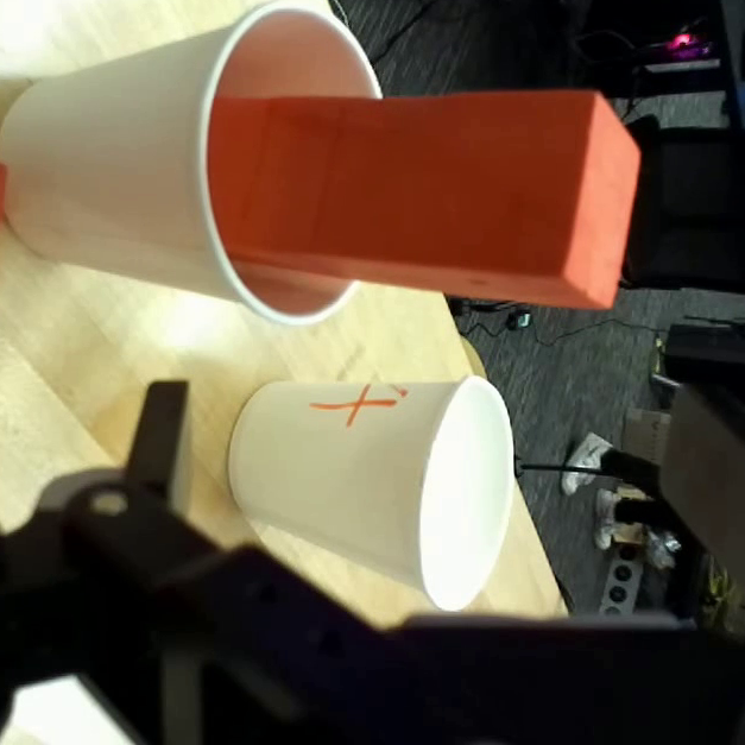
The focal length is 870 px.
The overall length of the white paper cup at <368, 463> works out to eleven centimetres.
In this image, the depth of the white paper cup at <368, 463> is roughly thirty centimetres.
The breadth of the white paper cup at <368, 463> is about seven centimetres.
